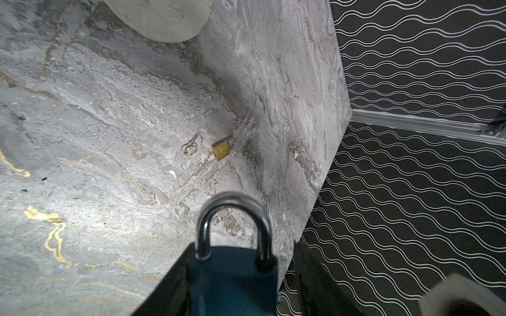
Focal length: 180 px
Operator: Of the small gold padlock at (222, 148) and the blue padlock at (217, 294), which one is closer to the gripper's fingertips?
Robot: The blue padlock.
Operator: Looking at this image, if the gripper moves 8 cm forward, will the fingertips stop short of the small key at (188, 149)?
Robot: Yes.
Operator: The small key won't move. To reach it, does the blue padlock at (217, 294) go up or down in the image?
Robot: Up.
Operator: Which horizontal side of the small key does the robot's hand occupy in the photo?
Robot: Right.
